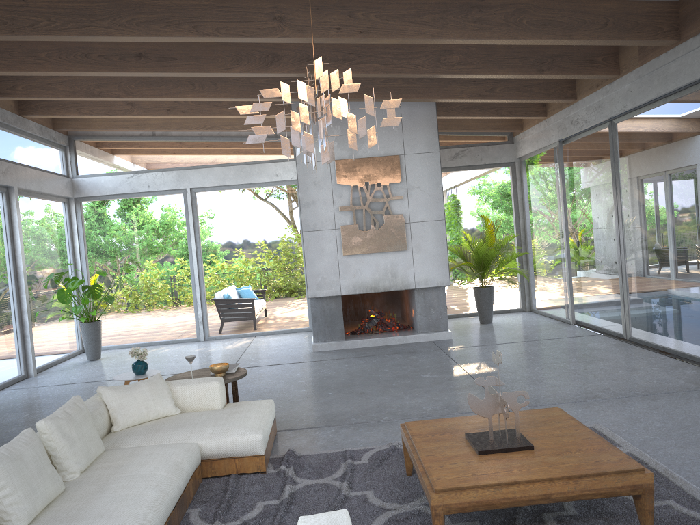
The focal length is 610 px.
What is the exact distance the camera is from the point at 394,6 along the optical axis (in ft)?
18.3

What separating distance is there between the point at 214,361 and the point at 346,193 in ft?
9.87

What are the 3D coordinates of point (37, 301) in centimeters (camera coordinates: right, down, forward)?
(-469, 59, 911)

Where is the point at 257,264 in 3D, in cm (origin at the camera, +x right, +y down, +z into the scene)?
(-163, 4, 1069)

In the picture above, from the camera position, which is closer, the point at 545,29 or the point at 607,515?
the point at 607,515

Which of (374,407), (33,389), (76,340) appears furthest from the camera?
(76,340)

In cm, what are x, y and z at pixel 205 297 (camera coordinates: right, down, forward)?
(-254, 61, 1065)

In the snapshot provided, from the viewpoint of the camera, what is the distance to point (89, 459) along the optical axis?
142 inches

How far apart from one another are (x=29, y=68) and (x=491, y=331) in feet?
22.5

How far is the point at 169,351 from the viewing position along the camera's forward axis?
9.76 metres

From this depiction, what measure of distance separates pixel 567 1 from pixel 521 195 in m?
5.39

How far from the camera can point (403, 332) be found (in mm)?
8975

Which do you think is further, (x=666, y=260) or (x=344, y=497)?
(x=666, y=260)

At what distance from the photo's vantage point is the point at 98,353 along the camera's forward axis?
9.51 m

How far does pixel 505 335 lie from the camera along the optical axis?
858 centimetres

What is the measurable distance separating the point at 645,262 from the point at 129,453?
589 centimetres

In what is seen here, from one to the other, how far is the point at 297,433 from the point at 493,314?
21.7 feet

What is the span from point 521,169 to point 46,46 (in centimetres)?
758

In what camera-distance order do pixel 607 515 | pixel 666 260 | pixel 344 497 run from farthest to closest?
pixel 666 260 → pixel 344 497 → pixel 607 515

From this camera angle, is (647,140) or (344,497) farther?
(647,140)

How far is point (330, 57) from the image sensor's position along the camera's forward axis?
6.73 metres

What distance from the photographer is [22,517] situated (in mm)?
2827

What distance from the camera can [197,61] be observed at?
21.9 ft
